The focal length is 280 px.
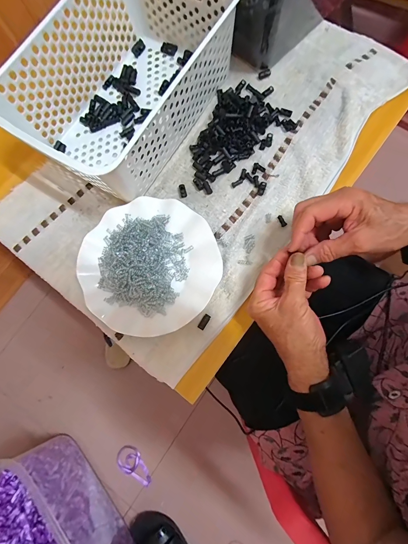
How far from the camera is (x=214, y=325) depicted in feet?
1.20

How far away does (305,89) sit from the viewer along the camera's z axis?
1.397 feet

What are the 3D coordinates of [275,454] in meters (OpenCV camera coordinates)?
(0.100, 0.253, 0.384)

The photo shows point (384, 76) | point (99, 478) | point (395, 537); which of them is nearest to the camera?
point (395, 537)

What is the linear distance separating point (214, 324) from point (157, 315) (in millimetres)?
76

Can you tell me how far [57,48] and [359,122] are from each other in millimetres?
438

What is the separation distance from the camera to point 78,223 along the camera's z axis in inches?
15.96

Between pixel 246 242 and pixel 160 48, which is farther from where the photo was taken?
pixel 160 48

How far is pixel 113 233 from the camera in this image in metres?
0.38

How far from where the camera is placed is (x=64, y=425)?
2.625ft

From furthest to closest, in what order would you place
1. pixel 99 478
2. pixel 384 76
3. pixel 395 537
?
pixel 99 478 > pixel 384 76 > pixel 395 537

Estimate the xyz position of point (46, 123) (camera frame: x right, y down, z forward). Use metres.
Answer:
(-0.231, -0.218, 0.403)

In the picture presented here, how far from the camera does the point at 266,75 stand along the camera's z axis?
43.1 centimetres

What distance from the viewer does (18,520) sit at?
636 millimetres

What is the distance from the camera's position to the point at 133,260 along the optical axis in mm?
367

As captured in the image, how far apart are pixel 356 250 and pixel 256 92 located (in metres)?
0.30

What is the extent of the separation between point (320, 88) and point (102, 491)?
102.9 cm

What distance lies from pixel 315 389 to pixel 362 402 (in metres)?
0.09

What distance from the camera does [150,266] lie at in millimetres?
369

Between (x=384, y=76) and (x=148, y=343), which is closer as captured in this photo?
(x=148, y=343)

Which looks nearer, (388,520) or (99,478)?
(388,520)

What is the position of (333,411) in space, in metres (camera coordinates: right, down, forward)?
(0.136, 0.147, 0.290)

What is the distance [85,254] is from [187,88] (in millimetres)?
250
